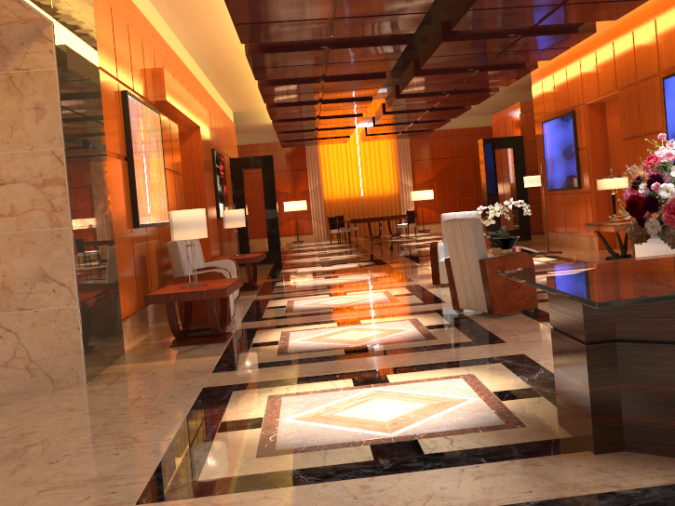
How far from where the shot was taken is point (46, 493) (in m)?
3.87

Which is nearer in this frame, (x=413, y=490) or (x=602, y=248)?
(x=413, y=490)

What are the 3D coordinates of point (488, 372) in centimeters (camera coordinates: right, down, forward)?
(100, 79, 544)

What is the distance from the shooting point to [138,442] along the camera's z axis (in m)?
4.59

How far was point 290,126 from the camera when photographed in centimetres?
2074

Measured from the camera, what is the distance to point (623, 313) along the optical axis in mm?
3523

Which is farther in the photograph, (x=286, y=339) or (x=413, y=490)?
(x=286, y=339)

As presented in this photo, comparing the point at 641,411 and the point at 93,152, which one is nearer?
the point at 641,411

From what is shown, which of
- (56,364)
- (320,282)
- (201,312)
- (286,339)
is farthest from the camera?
(320,282)

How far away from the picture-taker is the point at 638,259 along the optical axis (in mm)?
4510

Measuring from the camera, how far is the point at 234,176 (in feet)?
62.4

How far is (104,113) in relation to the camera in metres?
7.92

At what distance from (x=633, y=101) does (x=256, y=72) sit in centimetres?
573

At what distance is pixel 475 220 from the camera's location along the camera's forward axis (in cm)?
769

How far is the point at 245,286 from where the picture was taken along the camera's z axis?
43.0 feet

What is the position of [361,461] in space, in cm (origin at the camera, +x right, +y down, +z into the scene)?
(11, 96, 384)

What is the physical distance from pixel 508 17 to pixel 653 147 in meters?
3.48

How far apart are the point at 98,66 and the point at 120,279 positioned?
2001 millimetres

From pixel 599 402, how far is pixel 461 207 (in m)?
27.6

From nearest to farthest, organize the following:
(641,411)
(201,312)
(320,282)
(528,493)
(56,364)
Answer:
(528,493)
(641,411)
(56,364)
(201,312)
(320,282)

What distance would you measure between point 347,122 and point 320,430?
55.2 feet

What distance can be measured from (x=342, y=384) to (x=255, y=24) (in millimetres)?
5096

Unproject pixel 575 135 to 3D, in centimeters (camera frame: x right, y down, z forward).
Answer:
(440, -218, 1493)
